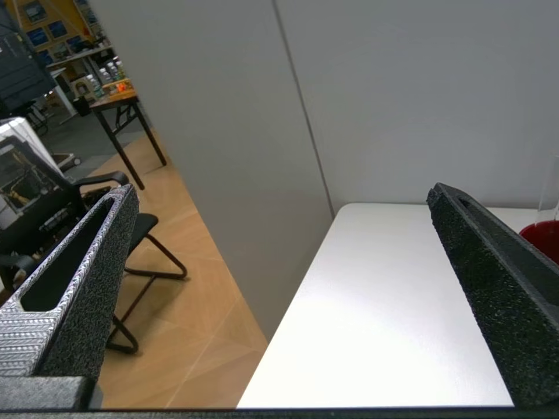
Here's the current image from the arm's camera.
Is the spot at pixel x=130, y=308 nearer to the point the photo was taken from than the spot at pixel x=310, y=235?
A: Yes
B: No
B: No

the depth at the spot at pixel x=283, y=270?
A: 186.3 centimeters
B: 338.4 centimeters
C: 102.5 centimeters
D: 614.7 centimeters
C: 102.5 centimeters

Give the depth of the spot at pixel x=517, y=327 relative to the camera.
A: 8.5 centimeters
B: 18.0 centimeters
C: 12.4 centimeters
A: 8.5 centimeters

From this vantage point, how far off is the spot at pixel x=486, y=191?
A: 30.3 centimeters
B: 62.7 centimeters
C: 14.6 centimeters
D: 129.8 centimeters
B: 62.7 centimeters

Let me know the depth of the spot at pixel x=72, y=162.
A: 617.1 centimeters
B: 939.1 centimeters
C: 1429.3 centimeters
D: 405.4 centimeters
D: 405.4 centimeters

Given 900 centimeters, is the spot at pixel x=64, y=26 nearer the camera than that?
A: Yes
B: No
A: Yes

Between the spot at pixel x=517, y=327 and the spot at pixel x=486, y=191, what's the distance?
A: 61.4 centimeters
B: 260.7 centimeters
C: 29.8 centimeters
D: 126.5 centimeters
A: 61.4 centimeters

